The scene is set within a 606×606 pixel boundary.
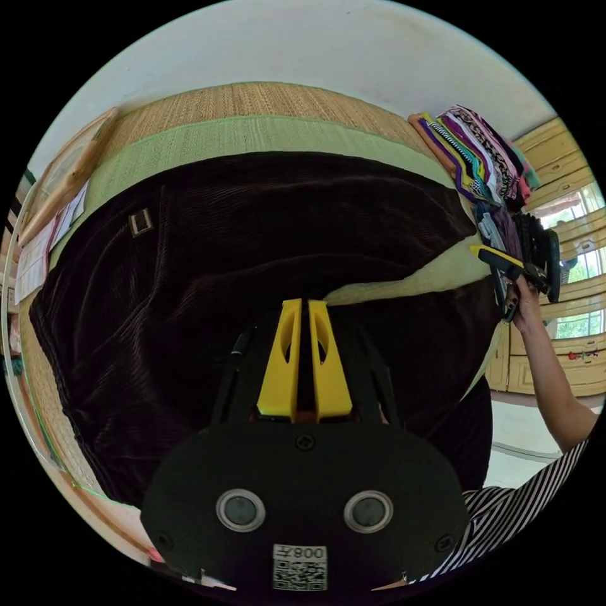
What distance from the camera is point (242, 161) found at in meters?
0.215

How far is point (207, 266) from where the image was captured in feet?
0.645

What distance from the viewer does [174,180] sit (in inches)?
7.22

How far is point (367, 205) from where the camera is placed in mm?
274

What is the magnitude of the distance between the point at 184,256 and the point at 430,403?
478 millimetres

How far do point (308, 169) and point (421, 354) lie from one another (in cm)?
37.7

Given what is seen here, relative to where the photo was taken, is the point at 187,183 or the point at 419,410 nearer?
the point at 187,183

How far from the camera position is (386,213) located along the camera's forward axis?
0.932ft

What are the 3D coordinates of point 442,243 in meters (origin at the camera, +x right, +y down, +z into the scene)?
(0.332, -0.157, 0.334)

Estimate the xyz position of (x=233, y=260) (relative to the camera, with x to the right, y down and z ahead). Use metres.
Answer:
(-0.090, -0.060, 0.207)

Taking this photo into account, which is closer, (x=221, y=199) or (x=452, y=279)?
(x=221, y=199)

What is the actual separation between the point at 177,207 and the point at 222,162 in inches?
4.09

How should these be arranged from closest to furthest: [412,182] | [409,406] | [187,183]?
[187,183] → [409,406] → [412,182]

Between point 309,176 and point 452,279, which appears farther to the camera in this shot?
point 452,279

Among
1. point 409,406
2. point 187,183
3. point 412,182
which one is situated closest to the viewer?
point 187,183

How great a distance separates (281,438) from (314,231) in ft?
0.815

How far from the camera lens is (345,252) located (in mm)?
252

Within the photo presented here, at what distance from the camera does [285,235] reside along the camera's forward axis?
0.751 ft

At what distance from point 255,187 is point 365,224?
184mm

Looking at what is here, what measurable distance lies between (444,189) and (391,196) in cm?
35.1

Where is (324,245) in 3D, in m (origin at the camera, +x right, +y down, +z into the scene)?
(0.028, -0.091, 0.244)

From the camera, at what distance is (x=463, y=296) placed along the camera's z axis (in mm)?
323

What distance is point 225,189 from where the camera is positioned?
20.6 centimetres
